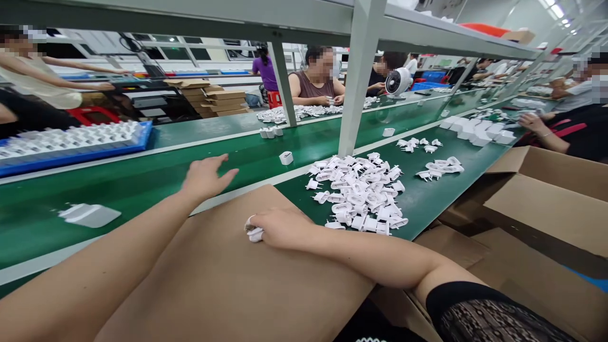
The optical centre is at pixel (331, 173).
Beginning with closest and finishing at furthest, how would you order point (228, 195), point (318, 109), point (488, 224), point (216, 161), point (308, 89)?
point (216, 161) → point (228, 195) → point (488, 224) → point (318, 109) → point (308, 89)

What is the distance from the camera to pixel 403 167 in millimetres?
523

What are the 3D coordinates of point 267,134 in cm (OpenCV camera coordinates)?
(-29.0, -23.1, 66.9)

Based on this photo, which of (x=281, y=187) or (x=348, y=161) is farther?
(x=348, y=161)

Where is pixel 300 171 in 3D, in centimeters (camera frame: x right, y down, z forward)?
(-9.8, -1.0, 47.4)

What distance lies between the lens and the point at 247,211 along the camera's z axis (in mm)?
347

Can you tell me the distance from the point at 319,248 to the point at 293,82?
1.274 meters

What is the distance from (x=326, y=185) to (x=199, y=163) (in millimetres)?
310

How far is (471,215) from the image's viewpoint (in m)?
0.753

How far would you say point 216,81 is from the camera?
2339mm

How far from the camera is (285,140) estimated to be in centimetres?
73.5

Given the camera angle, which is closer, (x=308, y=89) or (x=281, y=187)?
(x=281, y=187)

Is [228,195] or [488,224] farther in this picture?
[488,224]

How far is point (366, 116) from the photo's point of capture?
172.6 centimetres

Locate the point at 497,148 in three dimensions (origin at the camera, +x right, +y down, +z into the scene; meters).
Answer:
(0.739, -0.146, 0.660)

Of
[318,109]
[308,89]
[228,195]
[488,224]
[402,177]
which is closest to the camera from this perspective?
[228,195]

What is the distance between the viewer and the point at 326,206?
1.243 ft

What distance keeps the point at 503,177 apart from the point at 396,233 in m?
0.654

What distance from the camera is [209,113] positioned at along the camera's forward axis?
2.253 meters

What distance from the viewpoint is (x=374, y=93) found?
164.5 cm

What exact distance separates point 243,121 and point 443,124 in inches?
44.42

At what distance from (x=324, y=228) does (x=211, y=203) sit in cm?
30.6

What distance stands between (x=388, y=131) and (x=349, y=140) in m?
0.333
